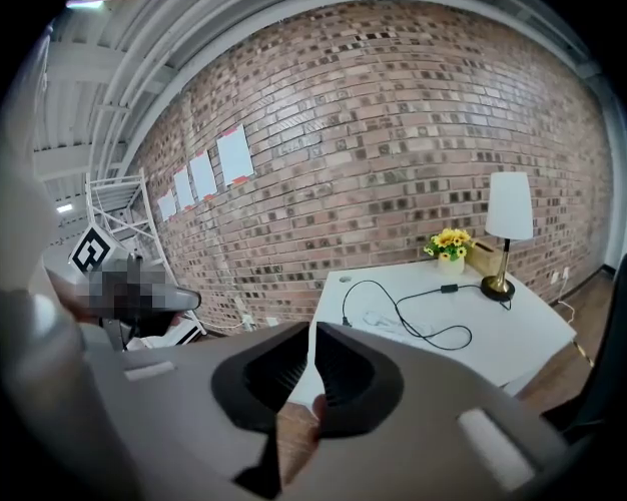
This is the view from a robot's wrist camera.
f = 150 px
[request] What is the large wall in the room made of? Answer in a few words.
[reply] Brick
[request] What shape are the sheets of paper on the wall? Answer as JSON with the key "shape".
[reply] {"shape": "rectangle"}
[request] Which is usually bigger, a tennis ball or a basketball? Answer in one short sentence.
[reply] A basketball is bigger than a tennis ball.
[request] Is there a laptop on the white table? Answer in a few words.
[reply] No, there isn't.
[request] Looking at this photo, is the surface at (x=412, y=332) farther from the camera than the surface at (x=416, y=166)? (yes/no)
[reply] No.
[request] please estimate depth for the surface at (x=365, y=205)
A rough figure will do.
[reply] ~64 centimeters.
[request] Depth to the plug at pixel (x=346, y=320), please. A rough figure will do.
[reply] ~44 centimeters.
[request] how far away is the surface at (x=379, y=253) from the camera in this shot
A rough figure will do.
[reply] ~70 centimeters.
